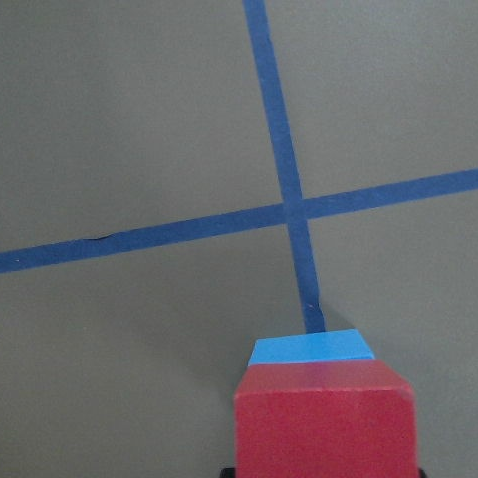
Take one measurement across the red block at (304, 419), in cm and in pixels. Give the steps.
True span ≈ 4.9 cm
Opposite edges: (236, 419), (414, 419)
Apparent span = 414 - 236 = 178 px
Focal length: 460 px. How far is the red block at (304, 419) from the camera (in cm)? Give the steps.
Distance = focal length · true span / apparent span = 460 · 4.9 / 178 = 12.7 cm
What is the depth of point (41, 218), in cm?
22.6
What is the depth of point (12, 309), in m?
0.23
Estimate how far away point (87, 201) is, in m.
0.23
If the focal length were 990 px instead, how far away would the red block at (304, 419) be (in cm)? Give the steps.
Distance = focal length · true span / apparent span = 990 · 4.9 / 178 = 27.3 cm
